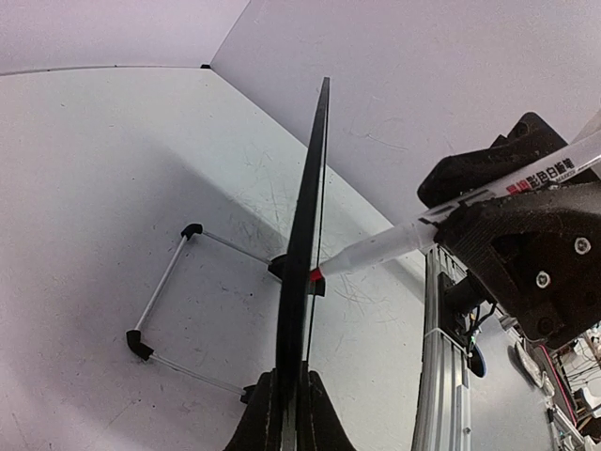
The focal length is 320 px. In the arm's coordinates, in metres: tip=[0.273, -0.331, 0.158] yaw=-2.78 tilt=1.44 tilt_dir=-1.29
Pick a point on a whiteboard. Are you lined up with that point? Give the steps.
Whiteboard: pixel (306, 216)
Going straight down, the gripper lands: below the image
Error right in the image ~ -0.022 m
Error up in the image ~ 0.027 m
Image right, in the arm's axes = (cos(yaw), sin(yaw)) = (cos(-2.78), sin(-2.78)) = (-0.935, -0.354)
Image up, in the arm's axes = (-sin(yaw), cos(yaw)) = (0.354, -0.935)
Move = error right * image right + error up * image up = -0.022 * (-0.935, -0.354) + 0.027 * (0.354, -0.935) = (0.030, -0.017) m
Target = tip + move = (0.273, -0.331) + (0.030, -0.017) = (0.303, -0.348) m
Distance to move = sqrt(0.030**2 + (-0.017)**2) = 0.034 m
Lined up (within 0.02 m)? 0.034 >= 0.02, so no
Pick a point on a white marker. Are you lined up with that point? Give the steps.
White marker: pixel (405, 240)
Going straight down, the gripper lands: below the image
Error right in the image ~ 0.002 m
Error up in the image ~ 0.019 m
Image right, in the arm's axes = (cos(yaw), sin(yaw)) = (cos(-2.78), sin(-2.78)) = (-0.935, -0.354)
Image up, in the arm's axes = (-sin(yaw), cos(yaw)) = (0.354, -0.935)
Move = error right * image right + error up * image up = 0.002 * (-0.935, -0.354) + 0.019 * (0.354, -0.935) = (0.005, -0.018) m
Target = tip + move = (0.273, -0.331) + (0.005, -0.018) = (0.278, -0.349) m
Distance to move = sqrt(0.005**2 + (-0.018)**2) = 0.019 m
Lined up (within 0.02 m)? 0.019 < 0.02, so yes
